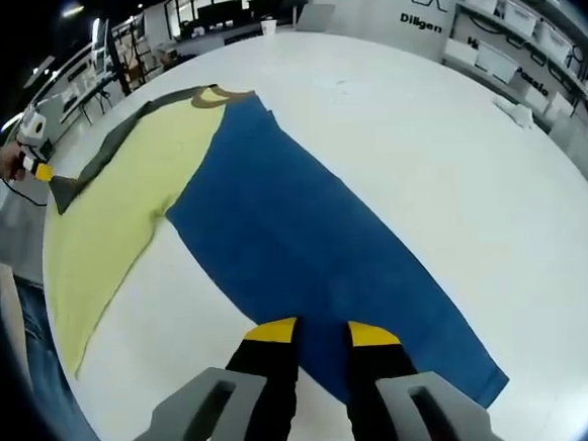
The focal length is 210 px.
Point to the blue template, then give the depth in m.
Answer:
[316,234], 0.151 m

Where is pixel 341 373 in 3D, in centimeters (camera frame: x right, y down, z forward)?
(2.5, 9.0, 10.0)

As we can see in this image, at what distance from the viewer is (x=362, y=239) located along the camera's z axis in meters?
0.146

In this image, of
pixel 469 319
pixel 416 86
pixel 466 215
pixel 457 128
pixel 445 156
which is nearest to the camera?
pixel 469 319

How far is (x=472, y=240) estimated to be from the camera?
0.137 metres

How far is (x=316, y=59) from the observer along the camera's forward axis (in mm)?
397

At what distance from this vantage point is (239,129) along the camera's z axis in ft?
0.736

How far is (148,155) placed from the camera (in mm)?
229

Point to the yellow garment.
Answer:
(133, 194)

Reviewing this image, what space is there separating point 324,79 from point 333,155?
0.708 feet

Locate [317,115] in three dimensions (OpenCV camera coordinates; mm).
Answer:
(26, -128, 239)

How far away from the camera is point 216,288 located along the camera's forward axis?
13.6cm

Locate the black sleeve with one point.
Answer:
(103, 153)

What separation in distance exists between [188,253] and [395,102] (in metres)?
0.327

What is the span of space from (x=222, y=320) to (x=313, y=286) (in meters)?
0.064

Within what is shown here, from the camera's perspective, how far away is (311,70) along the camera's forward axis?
0.344 meters

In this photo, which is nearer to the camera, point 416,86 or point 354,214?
point 354,214

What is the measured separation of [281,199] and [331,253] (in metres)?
0.058

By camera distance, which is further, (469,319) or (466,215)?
(466,215)

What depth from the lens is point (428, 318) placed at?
0.363 ft
